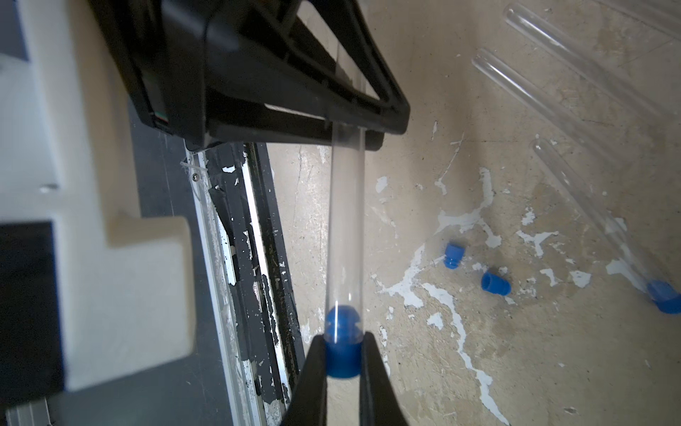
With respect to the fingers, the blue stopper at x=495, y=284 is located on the right.
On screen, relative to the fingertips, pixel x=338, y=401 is lower.
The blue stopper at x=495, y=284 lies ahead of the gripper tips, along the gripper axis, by 10 cm.
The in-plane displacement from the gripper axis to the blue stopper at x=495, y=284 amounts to 14 cm to the right and 6 cm down.
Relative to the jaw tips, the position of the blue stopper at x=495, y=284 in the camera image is higher.
